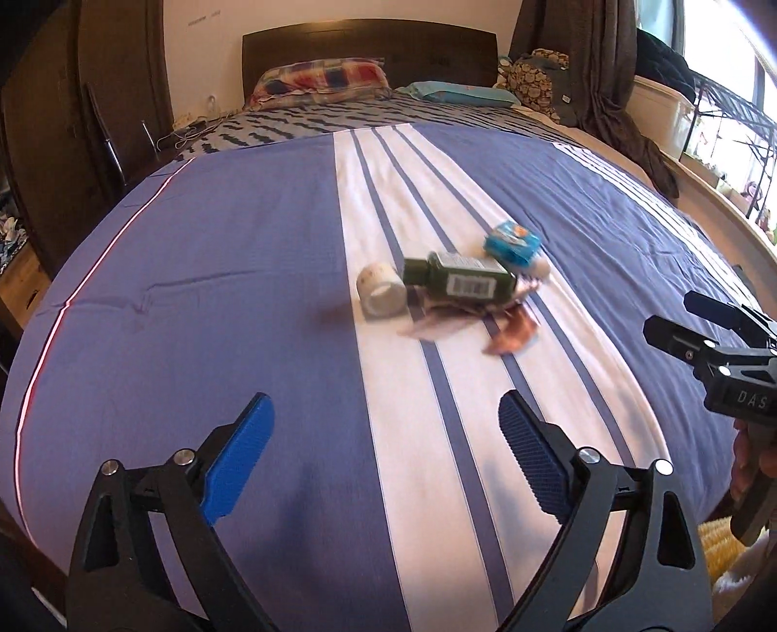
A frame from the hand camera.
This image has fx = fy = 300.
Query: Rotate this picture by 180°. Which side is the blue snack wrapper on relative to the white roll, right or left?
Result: left
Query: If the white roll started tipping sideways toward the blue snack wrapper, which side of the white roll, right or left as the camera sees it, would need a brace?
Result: right
